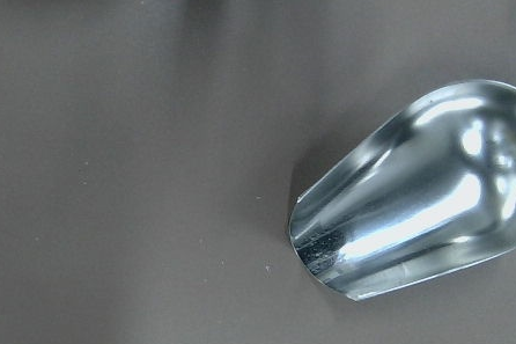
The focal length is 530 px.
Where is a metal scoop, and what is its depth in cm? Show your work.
Pixel: (452, 184)
Endpoints: (404, 109), (459, 268)
Size in the image = √((459 − 404)² + (268 − 109)²) = 168 px
Physical size ≈ 9.4 cm
Depth = focal length × physical size ÷ size in the image = 530 × 9.4 ÷ 168 = 29.7 cm
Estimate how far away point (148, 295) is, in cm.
32.1
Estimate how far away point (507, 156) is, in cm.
29.4
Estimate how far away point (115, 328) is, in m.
0.321
